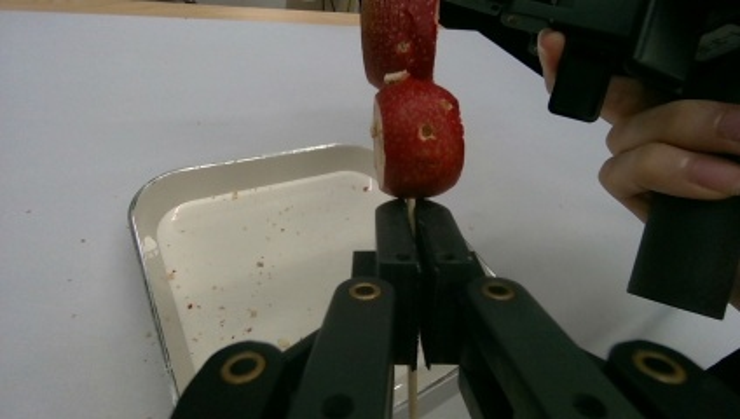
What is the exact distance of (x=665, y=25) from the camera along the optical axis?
4.73 inches

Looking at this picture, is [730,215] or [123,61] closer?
[730,215]

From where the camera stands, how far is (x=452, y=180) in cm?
9.6

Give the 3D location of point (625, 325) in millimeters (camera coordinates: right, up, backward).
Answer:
(148, -67, -218)

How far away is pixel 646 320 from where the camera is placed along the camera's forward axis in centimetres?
22.5

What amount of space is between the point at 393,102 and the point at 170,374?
0.12 m

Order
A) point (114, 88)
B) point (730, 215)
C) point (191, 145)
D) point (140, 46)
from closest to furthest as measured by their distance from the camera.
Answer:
point (730, 215) → point (191, 145) → point (114, 88) → point (140, 46)

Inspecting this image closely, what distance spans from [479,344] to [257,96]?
0.28 metres

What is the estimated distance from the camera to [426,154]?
3.52 inches

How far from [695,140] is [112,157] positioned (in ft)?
0.88

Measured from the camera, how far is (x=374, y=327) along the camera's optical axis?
62 mm

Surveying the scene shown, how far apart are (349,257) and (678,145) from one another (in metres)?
0.14

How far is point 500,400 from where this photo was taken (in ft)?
0.21

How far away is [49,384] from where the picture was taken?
134 mm

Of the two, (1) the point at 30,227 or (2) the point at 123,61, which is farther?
(2) the point at 123,61

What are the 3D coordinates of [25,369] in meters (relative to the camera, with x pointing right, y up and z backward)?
(-0.124, -0.058, -0.136)

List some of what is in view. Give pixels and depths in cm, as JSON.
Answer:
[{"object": "white rectangular metal tray", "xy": [164, 198], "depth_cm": 19.2}, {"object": "thin wooden skewer", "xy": [411, 206], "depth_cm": 10.1}]

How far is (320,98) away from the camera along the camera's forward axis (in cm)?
31.8
